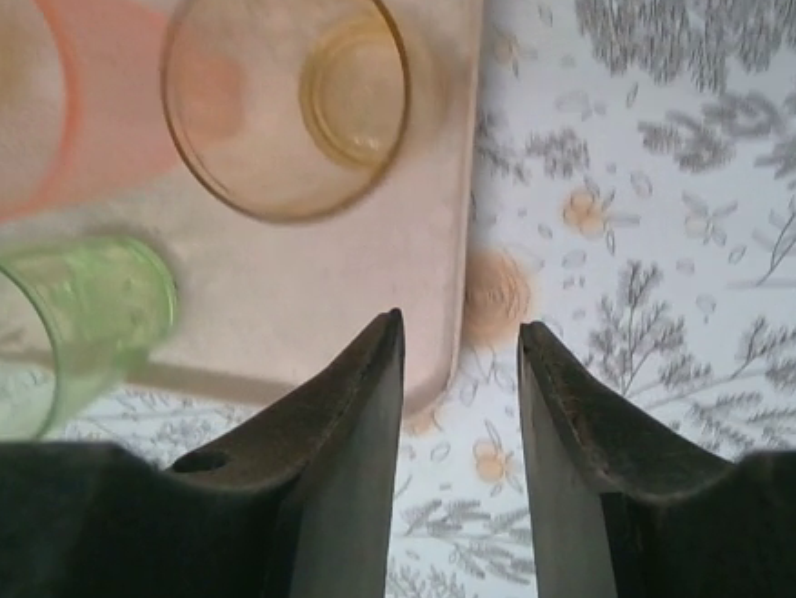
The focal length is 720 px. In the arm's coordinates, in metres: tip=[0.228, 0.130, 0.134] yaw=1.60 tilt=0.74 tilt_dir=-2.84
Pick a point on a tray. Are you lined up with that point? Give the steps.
Tray: pixel (273, 295)
Spot straight below the gripper: (543, 241)
Error right in the image ≈ -0.110 m
Error up in the image ≈ -0.027 m
Image right, in the arm's axes = (cos(yaw), sin(yaw)) = (cos(1.60), sin(1.60)) = (-0.029, 1.000)
Image up, in the arm's axes = (-sin(yaw), cos(yaw)) = (-1.000, -0.029)
Move = error right × image right + error up × image up = -0.110 × (-0.029, 1.000) + (-0.027) × (-1.000, -0.029) = (0.030, -0.109) m
Goal = tip + move = (0.228, 0.130) + (0.030, -0.109) = (0.258, 0.021) m
Distance to move = √(0.030² + (-0.109)²) = 0.113 m
Lined up (within 0.02 m)? 0.113 ≥ 0.02, so no
